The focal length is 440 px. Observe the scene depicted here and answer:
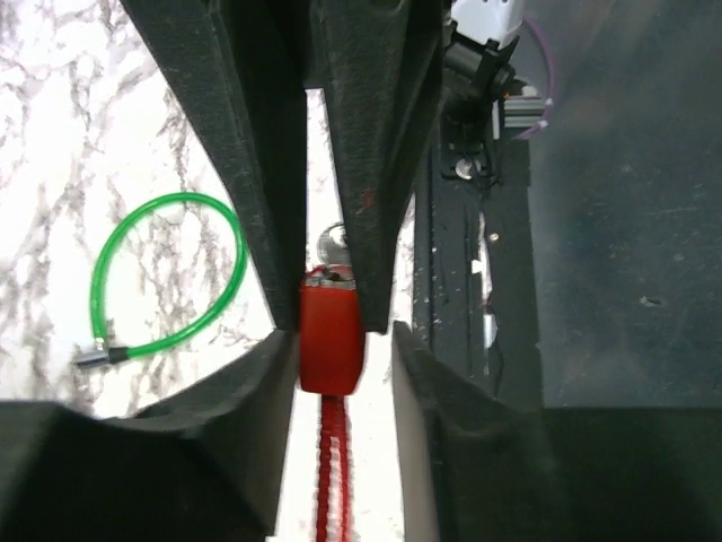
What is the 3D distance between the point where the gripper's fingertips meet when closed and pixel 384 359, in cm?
38.4

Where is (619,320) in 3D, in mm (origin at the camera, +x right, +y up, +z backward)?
(301, -51, -516)

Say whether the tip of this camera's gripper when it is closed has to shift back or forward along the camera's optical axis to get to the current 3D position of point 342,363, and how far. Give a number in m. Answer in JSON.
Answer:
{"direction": "back", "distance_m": 0.031}

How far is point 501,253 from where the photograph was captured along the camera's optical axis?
54.4 centimetres

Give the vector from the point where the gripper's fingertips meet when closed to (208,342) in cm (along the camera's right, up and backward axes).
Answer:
(-18.5, -6.3, -39.3)

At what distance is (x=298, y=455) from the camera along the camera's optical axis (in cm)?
50.3

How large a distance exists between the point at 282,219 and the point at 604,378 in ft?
1.655

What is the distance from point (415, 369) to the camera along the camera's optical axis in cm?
9.9

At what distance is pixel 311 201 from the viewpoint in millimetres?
579

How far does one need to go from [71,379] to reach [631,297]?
0.688 meters

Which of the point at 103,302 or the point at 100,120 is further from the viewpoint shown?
the point at 100,120

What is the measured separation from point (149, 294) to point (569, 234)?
0.534m

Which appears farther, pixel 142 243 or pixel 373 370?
pixel 142 243

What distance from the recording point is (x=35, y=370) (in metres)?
0.548

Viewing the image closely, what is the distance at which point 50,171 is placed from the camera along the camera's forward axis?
618mm

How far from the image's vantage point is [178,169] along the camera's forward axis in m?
0.604

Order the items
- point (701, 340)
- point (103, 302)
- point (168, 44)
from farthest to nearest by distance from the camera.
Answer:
point (103, 302)
point (701, 340)
point (168, 44)

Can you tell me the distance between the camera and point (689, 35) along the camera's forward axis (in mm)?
601

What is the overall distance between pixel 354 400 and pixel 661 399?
346mm

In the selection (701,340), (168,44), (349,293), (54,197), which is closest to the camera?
(168,44)

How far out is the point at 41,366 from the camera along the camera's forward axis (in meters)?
0.549

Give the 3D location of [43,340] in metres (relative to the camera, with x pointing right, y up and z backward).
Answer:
(-0.409, -0.081, -0.557)

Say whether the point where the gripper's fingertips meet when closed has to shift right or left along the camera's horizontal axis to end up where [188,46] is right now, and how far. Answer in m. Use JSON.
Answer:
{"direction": "left", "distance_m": 0.028}

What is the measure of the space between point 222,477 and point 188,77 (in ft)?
0.248

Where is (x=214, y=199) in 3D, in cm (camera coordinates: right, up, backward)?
(-19.7, 10.2, -58.4)

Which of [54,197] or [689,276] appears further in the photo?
[54,197]

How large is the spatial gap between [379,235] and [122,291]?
0.563 meters
